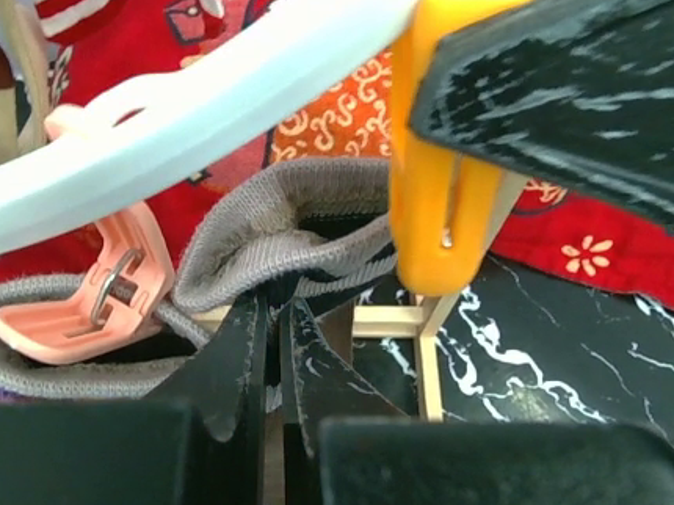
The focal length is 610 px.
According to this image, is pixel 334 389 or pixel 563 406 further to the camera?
pixel 563 406

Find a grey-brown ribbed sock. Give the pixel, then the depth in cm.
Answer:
(286,217), 14.0 cm

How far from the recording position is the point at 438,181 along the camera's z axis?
89mm

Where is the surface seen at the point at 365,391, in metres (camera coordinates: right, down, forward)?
(0.004, 0.020, 0.089)

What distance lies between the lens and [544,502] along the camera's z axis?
33mm

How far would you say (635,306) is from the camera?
549 mm

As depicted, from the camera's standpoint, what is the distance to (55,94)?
462 millimetres

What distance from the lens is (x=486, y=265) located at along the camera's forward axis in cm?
55.6

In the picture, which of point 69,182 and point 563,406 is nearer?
point 69,182

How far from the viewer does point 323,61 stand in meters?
0.08

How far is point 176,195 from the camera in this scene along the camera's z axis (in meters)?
0.45

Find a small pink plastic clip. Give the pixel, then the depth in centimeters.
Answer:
[90, 303], 13.5 centimeters

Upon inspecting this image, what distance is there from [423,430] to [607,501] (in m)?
0.01

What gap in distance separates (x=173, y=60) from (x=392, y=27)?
407 mm

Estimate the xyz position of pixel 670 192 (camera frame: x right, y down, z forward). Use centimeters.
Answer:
(4.2, -0.8, 8.0)

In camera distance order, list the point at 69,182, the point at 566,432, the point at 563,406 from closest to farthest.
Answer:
the point at 566,432, the point at 69,182, the point at 563,406

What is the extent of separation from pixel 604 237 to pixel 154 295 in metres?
0.50

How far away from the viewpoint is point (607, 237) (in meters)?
0.55

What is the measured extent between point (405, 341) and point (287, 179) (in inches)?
15.33
